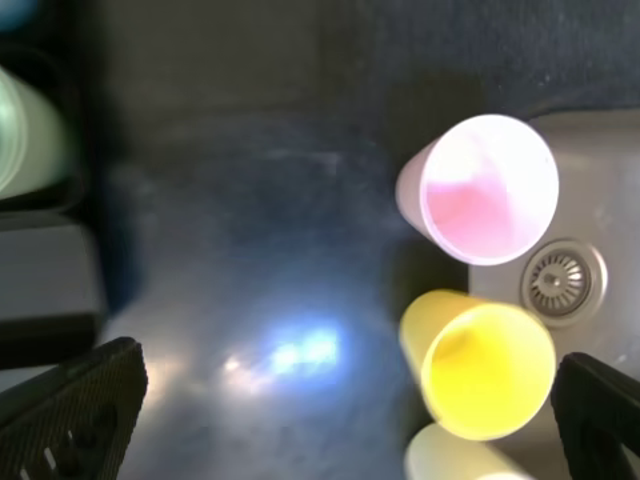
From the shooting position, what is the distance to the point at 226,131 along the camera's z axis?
0.271 m

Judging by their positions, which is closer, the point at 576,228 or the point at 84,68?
the point at 84,68

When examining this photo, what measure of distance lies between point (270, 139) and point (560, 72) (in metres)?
0.215

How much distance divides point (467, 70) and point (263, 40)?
139 mm

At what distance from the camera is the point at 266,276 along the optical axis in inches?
11.25

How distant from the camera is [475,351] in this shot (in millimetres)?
286

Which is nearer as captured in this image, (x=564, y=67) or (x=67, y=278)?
(x=67, y=278)

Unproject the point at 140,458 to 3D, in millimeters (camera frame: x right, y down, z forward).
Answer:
(-118, 144, 284)

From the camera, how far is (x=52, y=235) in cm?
26.1

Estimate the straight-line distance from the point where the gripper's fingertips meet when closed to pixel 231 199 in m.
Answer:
0.199

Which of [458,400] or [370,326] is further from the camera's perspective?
[370,326]

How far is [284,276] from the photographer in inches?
11.33

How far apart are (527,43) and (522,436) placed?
0.293 meters

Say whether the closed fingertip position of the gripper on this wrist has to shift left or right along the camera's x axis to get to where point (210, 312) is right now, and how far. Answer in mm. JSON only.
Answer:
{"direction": "left", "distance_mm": 73}

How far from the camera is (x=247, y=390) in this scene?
0.958ft

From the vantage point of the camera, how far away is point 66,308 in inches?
10.48

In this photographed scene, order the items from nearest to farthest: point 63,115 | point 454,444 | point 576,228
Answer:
1. point 63,115
2. point 454,444
3. point 576,228

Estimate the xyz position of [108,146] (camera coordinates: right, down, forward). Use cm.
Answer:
(-12.7, -5.7, 26.1)

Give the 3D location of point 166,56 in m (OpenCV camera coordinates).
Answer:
(-0.093, -0.110, 0.261)

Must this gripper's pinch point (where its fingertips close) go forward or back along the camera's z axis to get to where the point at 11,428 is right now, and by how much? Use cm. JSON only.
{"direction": "back", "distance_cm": 3.1}

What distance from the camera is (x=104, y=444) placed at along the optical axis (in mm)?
93

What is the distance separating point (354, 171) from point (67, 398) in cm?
23.2

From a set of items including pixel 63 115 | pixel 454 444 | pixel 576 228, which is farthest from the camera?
pixel 576 228

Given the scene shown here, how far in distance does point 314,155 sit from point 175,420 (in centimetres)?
19.7

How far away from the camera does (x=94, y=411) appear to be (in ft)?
0.286

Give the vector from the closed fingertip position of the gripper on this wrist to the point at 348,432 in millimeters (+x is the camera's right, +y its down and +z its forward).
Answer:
(19, 102, 211)

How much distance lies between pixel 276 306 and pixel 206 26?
18.1cm
